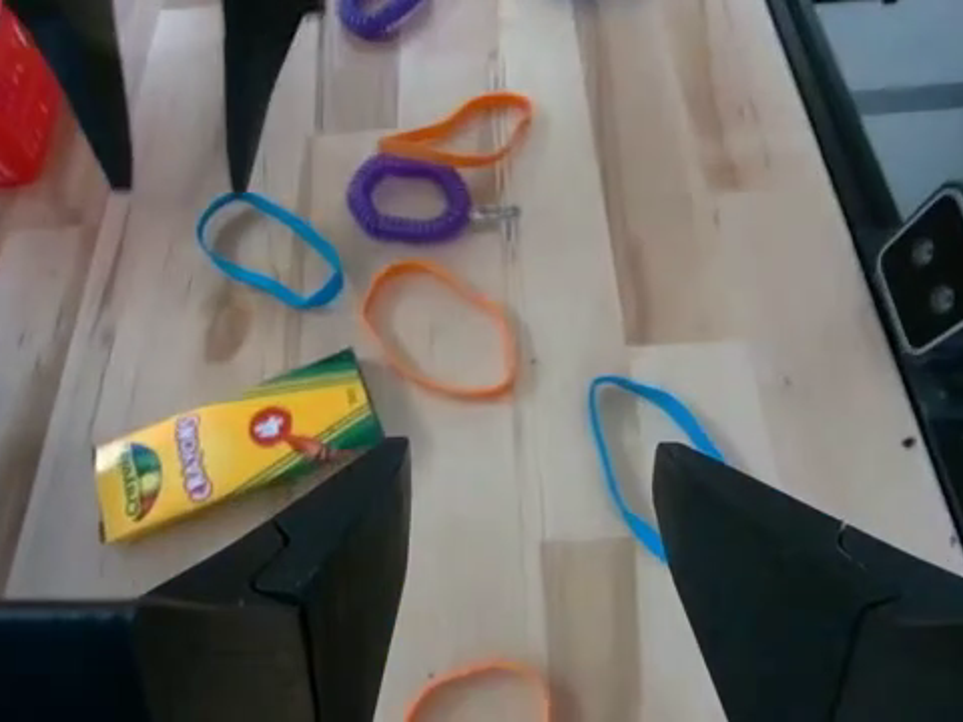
Compared with the jaws, the purple coil at pixel [408, 195] is off to the left.
Compared with the jaws, the yellow crayon-style packet at pixel [237, 446] is off to the left.
Along the tool axis, the purple coil at pixel [408, 195] sits beyond the tool tip by 19 cm.
The yellow crayon-style packet at pixel [237, 446] is at a depth of 22 cm.
